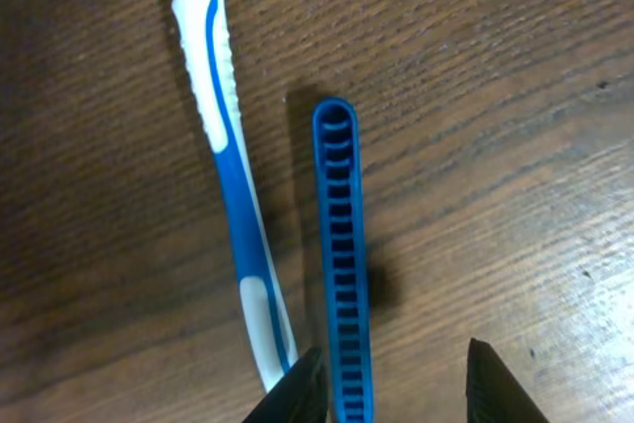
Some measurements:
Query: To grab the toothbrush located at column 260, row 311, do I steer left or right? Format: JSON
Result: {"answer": "left"}
